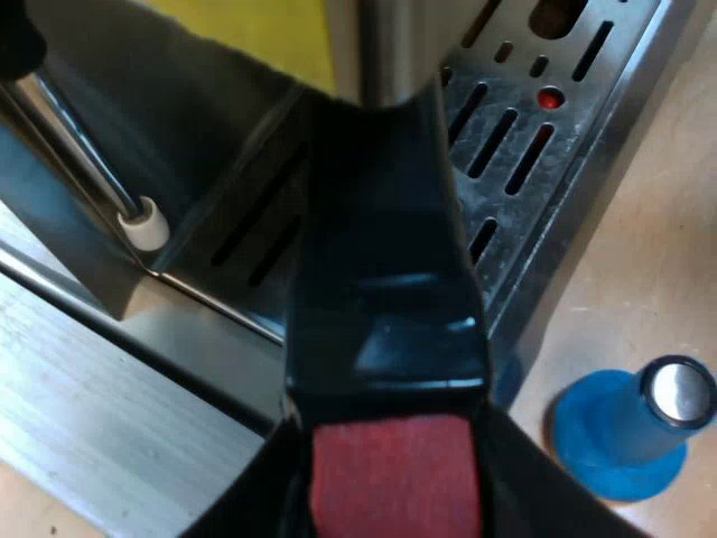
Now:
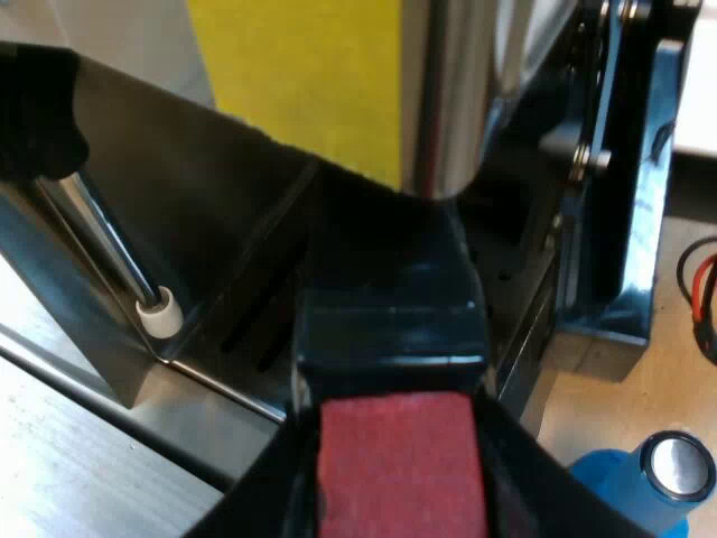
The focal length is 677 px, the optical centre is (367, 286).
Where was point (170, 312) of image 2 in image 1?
[154, 223]
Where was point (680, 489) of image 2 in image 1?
[681, 415]
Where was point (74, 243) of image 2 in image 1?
[45, 150]
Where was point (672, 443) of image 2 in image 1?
[676, 368]
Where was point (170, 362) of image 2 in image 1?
[160, 275]
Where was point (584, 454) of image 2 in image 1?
[584, 373]
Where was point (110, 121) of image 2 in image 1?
[76, 13]
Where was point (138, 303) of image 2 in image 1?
[119, 214]
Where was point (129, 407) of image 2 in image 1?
[119, 319]
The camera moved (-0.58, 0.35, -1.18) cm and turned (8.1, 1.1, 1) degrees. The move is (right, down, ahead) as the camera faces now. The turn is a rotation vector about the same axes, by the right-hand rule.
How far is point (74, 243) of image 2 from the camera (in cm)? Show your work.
Same point in image 1: (45, 150)
Lens distortion: small
With the camera's turn undone = (45, 150) rotated by (-8.1, -1.1, -1) degrees = (33, 252)
Disparity in x = 33 - 74 = -41 px
Pixels from centre = 33 - 367 = -334 px
Depth = (focal length × move right - pixels from centre × move ahead) / disparity = (677 × (-0.58) - (-334) × (-1.18)) / (-41) = (-392.66 - 394.12) / (-41) = -786.78 / (-41) = 19.2 cm
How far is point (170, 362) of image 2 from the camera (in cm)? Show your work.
Same point in image 1: (160, 275)
Lens distortion: small
With the camera's turn undone = (160, 275) rotated by (-8.1, -1.1, -1) degrees = (145, 375)
Disparity in x = 145 - 170 = -25 px
Pixels from centre = 145 - 367 = -222 px
Depth = (focal length × move right - pixels from centre × move ahead) / disparity = (677 × (-0.58) - (-222) × (-1.18)) / (-25) = (-392.66 - 261.96) / (-25) = -654.62 / (-25) = 26.2 cm
